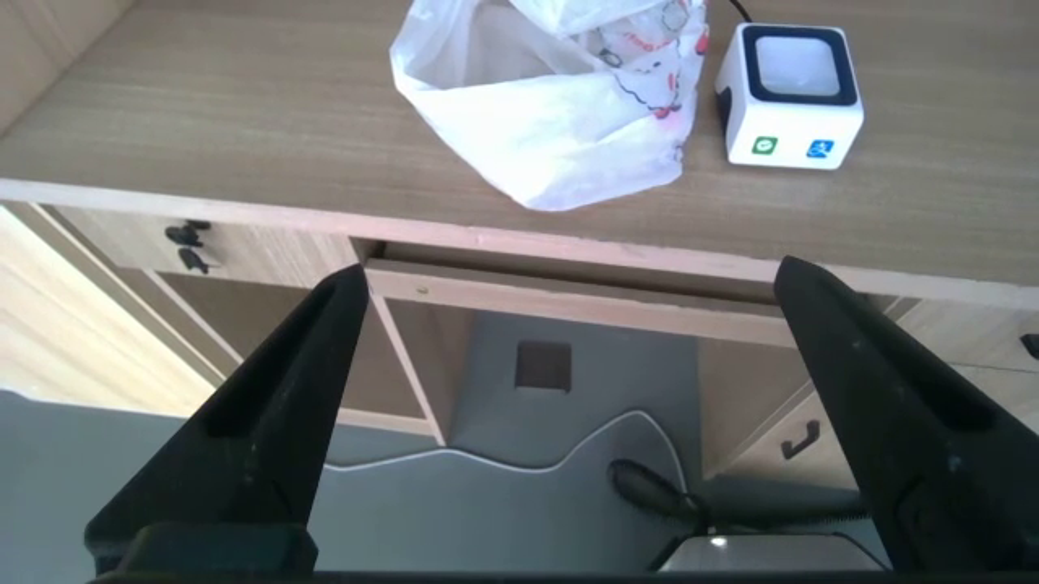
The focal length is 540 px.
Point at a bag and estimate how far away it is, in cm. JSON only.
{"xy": [546, 83], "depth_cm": 37.0}
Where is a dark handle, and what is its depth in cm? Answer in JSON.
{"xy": [791, 451], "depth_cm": 77.6}
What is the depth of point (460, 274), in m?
0.524
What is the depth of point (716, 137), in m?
0.483
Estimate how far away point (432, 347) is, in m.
0.840
